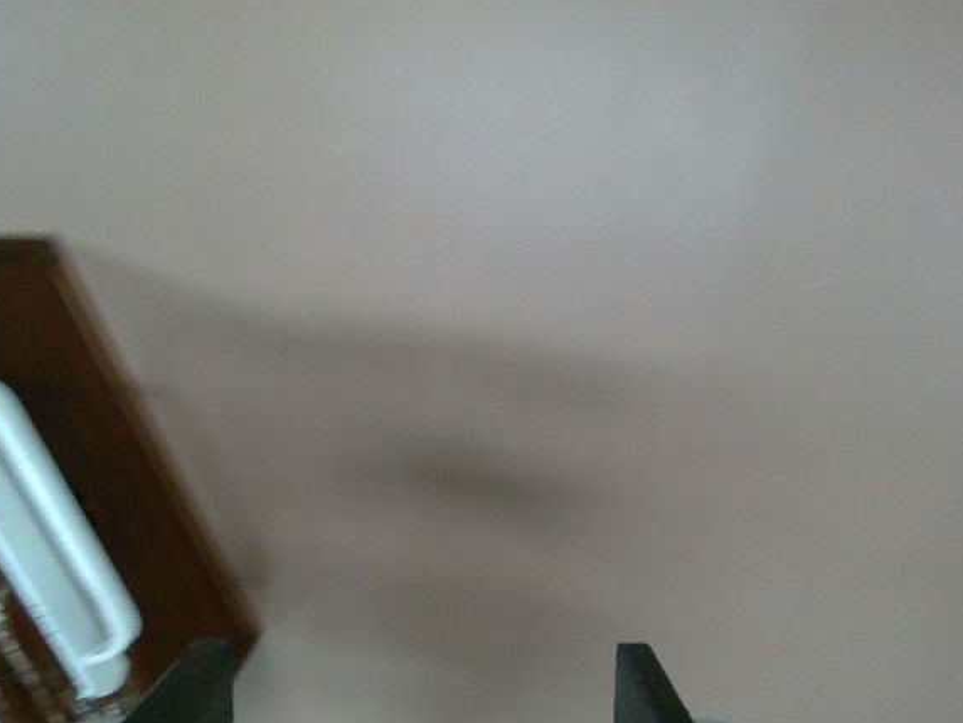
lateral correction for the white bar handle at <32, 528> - 237 millimetres left
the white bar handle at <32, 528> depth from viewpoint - 373 millimetres
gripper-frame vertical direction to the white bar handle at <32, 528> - down
